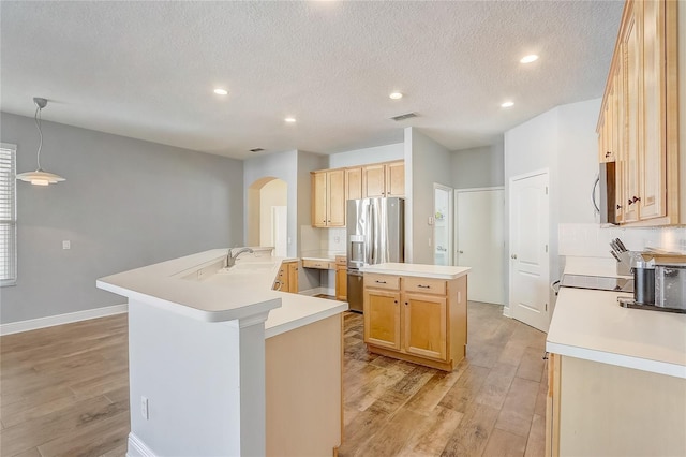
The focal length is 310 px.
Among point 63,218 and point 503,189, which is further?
point 503,189

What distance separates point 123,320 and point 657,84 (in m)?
5.80

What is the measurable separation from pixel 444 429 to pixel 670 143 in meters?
1.93

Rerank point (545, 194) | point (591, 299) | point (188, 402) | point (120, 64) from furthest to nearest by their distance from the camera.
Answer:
1. point (545, 194)
2. point (120, 64)
3. point (591, 299)
4. point (188, 402)

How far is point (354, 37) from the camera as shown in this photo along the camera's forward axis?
2.31 metres

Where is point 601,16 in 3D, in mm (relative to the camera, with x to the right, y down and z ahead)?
(1736, -1419, 2090)

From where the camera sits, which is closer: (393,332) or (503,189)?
(393,332)

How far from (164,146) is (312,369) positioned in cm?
536

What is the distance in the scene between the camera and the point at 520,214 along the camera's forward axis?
4375 mm

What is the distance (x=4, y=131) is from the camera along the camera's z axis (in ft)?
12.8

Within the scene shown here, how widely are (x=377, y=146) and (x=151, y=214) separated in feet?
13.3

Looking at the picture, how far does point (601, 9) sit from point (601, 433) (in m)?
2.46

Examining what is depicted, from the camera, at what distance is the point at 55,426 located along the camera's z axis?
6.96 feet

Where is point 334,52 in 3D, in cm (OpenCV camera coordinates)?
(-6, -142, 251)

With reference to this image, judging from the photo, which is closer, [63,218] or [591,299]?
[591,299]

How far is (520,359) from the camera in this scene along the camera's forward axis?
312 centimetres

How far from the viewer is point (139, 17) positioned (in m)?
2.10

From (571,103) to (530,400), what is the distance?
10.6ft

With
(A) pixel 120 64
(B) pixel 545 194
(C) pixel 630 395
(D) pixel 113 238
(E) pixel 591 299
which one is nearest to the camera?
(C) pixel 630 395

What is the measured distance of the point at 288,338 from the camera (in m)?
1.36

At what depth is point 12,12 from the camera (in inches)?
80.4

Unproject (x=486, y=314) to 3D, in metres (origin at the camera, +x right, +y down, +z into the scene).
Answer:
(2.18, 1.31, 4.74)

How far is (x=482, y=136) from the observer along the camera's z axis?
4.88 m
